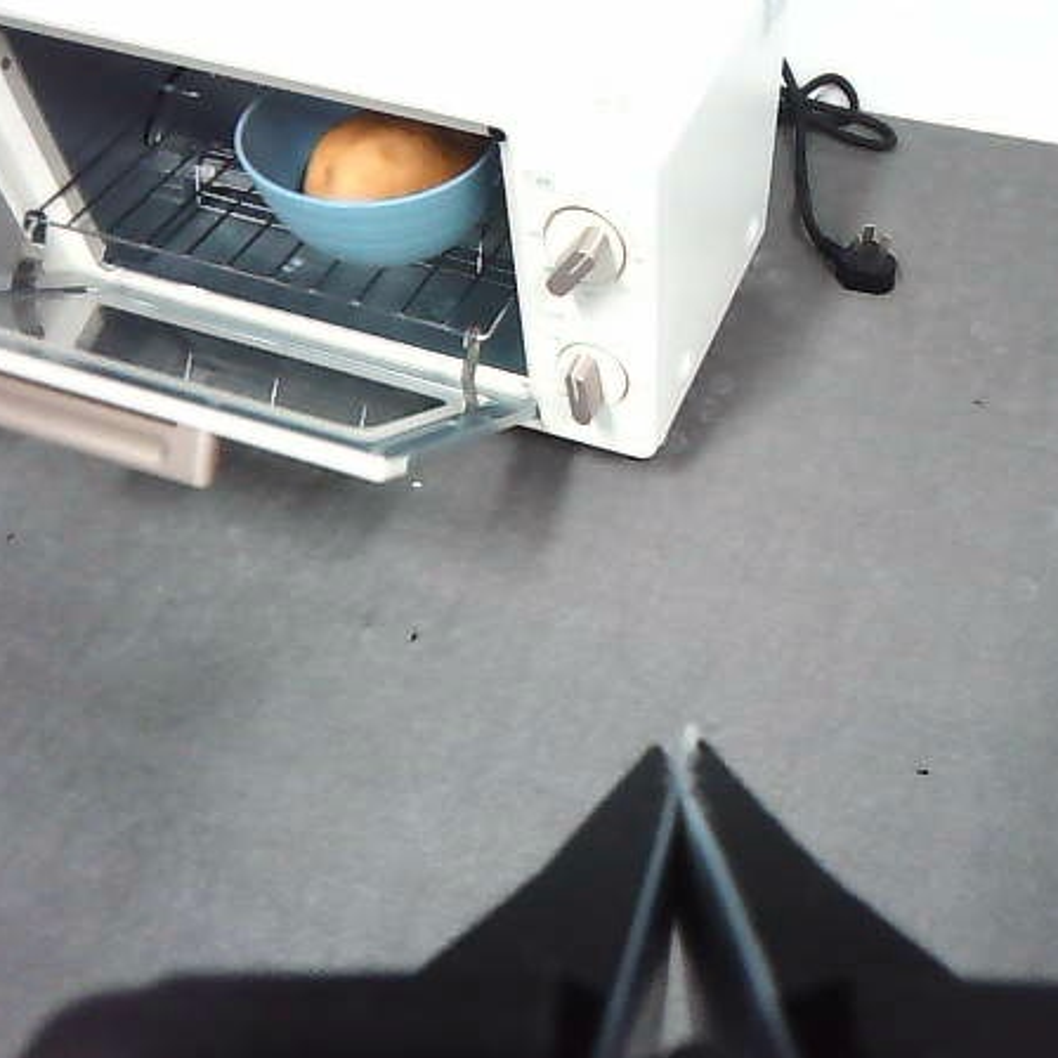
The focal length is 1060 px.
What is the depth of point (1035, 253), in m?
0.706
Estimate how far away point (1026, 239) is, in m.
0.714
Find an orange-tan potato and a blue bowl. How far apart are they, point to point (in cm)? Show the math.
Orange-tan potato: pixel (386, 159), depth ~ 47.7 cm
Blue bowl: pixel (362, 223), depth ~ 47.0 cm
Difference across the image ~ 3.2 cm
Depth difference = 47.7 - 47.0 = 0.7 cm
Straight-line distance = sqrt(difference across the image**2 + depth difference**2) = sqrt(3.2**2 + 0.7**2) = 3.3 cm
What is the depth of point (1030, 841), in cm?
46.7
